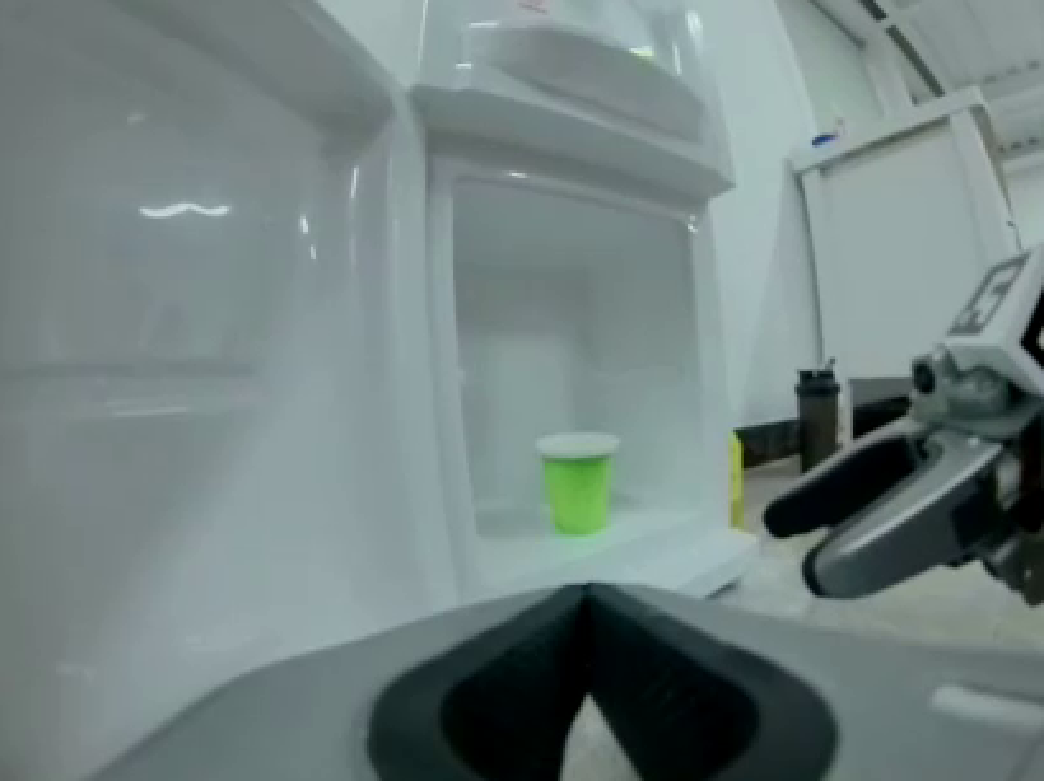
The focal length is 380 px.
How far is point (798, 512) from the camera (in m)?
0.205
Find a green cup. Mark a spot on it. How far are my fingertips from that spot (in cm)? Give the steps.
Where the fingertips would meet: pixel (597, 573), depth ≈ 11.0 cm
Green cup: pixel (574, 459), depth ≈ 32.6 cm
Forward = object depth - fingertip depth = 32.6 - 11.0 = 21.6 cm
Right of the fingertips ≈ -0.5 cm
Down from the fingertips ≈ 0.0 cm
Total distance = √(forward² + right² + down²) = √(21.6² + (-0.5)² + 0.0²) = 21.6 cm
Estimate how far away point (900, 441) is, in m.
0.174
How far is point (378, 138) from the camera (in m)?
0.181
